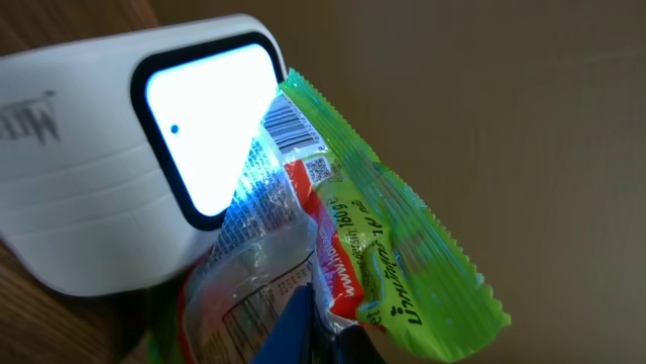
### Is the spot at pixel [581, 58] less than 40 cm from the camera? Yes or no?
Yes

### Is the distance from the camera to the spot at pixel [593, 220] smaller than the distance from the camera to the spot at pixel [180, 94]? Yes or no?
No

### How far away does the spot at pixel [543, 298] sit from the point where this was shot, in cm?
35.8

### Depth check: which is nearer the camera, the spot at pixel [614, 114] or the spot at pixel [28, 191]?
spot at pixel [28, 191]

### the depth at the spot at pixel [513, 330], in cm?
40.5

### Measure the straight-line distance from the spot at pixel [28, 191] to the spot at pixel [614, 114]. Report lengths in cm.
31.6

